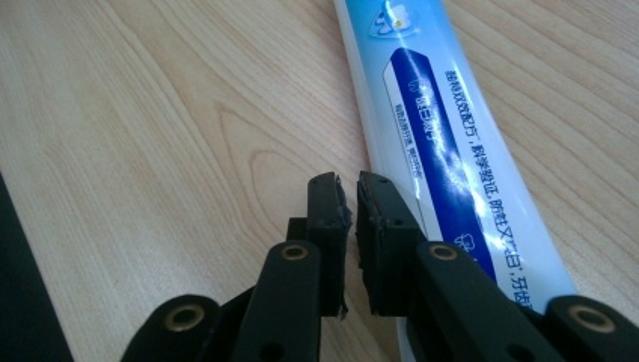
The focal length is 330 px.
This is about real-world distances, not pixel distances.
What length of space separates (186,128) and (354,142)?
7.6 cm

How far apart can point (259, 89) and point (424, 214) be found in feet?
0.314

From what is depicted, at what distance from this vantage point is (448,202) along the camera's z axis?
0.314 feet

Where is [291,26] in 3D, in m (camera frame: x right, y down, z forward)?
(-0.013, -0.074, 0.156)

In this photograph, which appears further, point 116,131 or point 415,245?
point 116,131

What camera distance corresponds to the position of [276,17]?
0.525 feet

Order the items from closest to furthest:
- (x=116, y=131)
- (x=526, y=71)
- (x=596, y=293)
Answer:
(x=596, y=293), (x=526, y=71), (x=116, y=131)

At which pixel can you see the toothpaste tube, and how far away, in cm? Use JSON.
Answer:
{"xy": [440, 144], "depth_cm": 9.9}

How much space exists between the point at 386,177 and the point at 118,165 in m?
0.122

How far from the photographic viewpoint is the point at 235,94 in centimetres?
14.8

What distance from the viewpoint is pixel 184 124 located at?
0.483 feet

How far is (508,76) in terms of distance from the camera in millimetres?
130

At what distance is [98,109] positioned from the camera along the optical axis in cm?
15.8

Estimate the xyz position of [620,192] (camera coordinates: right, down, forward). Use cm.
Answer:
(10.2, 0.4, 11.0)

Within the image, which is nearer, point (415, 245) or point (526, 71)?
point (415, 245)

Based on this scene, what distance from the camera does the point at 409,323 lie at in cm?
7.4

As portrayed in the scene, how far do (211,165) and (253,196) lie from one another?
25 millimetres

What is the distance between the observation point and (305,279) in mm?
61
